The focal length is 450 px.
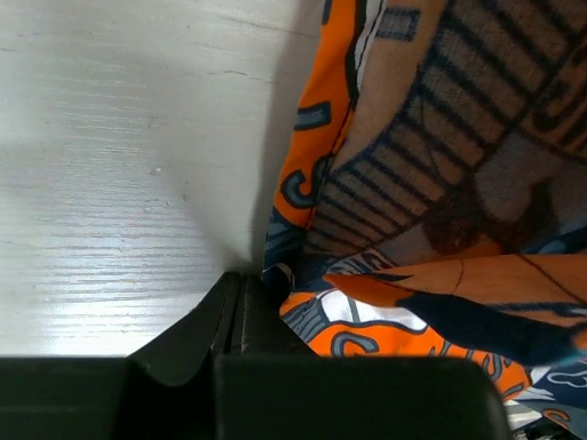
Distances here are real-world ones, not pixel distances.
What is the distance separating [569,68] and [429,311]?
0.066 metres

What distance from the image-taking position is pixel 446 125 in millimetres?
103

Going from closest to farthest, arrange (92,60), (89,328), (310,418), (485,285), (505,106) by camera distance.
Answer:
(310,418) → (92,60) → (505,106) → (485,285) → (89,328)

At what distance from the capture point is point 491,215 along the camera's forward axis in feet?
0.399

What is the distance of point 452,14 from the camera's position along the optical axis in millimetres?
85

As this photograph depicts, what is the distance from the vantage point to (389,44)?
89 mm

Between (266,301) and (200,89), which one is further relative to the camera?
(266,301)

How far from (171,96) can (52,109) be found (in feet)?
0.075

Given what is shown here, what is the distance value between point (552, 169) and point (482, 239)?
2.5 cm

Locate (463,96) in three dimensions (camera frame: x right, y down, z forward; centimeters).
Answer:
(3.6, -2.6, 9.8)

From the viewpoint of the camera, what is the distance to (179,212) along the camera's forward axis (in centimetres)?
11.4

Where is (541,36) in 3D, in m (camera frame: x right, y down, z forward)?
(0.047, -0.035, 0.090)

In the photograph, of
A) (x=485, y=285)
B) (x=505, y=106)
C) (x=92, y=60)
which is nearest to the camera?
(x=92, y=60)

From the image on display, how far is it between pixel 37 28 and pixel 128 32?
1.5 cm

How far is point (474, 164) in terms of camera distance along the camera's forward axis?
11.1 centimetres

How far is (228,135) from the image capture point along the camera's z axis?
99 mm

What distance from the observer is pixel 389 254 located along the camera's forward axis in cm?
13.0

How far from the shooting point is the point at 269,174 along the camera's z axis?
11.2cm

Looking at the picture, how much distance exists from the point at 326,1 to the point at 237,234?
66 mm

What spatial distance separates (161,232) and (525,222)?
96 millimetres

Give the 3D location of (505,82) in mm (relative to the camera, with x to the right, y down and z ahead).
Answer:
(43, -28, 96)

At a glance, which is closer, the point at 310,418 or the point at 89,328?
the point at 310,418

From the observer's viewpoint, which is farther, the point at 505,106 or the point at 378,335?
the point at 378,335
